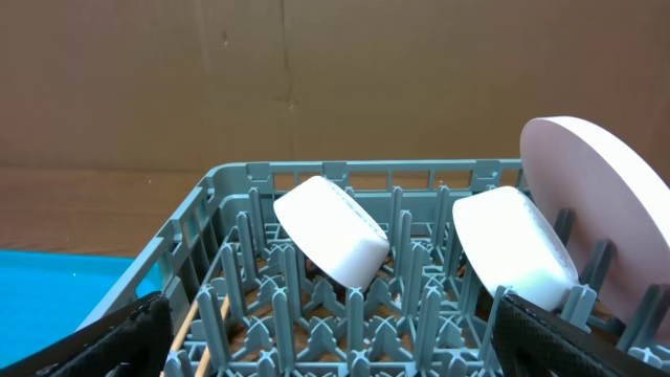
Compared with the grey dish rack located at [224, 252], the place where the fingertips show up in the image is lower.
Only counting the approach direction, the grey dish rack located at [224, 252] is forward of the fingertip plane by 0.16 m.
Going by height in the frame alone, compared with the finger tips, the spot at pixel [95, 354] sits lower.
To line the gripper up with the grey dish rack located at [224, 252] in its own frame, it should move 0.09 m left and 0.09 m down.
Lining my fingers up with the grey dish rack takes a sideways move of 0.09 m left.
